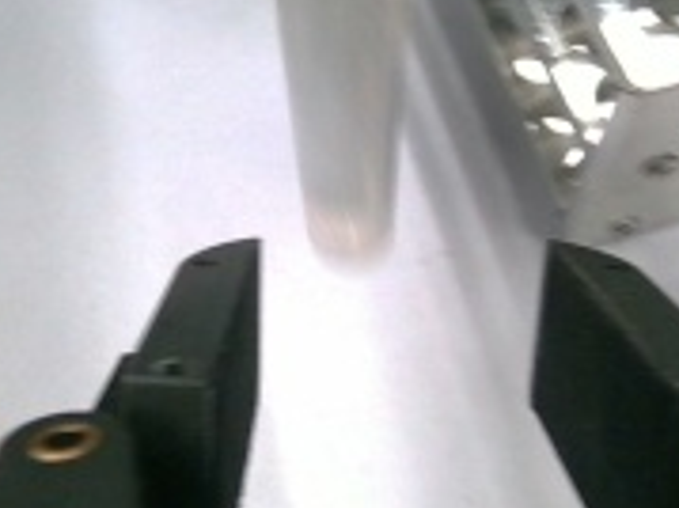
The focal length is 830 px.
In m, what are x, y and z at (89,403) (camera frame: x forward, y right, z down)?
(0.219, -0.067, 0.040)

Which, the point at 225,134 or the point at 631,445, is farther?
the point at 225,134

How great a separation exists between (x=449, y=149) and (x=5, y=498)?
198 mm

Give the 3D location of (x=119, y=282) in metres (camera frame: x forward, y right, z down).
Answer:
(0.233, -0.063, 0.008)

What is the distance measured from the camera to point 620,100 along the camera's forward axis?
0.553 feet

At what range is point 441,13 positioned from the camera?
0.266m

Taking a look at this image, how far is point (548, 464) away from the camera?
0.673 ft

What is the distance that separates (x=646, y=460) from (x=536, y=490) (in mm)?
135

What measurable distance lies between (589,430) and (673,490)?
16mm

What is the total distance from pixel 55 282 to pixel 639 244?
164 millimetres

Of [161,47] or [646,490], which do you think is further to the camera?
[161,47]

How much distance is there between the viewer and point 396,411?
21.3 centimetres

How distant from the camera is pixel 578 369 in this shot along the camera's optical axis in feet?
0.296

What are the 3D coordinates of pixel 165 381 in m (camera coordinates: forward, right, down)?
(0.073, -0.015, 0.011)

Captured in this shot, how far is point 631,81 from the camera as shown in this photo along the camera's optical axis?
163mm

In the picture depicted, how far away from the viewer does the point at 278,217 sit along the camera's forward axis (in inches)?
9.40

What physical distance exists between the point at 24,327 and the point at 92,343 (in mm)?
21

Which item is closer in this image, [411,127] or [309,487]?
[309,487]

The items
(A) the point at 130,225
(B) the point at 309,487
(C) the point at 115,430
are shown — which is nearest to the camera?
(C) the point at 115,430

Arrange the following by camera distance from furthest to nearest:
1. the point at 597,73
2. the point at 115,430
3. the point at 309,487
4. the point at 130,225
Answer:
the point at 130,225 > the point at 309,487 > the point at 597,73 > the point at 115,430

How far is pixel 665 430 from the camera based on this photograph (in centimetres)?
7.2

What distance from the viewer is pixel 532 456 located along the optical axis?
0.206 metres

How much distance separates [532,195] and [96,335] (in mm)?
129
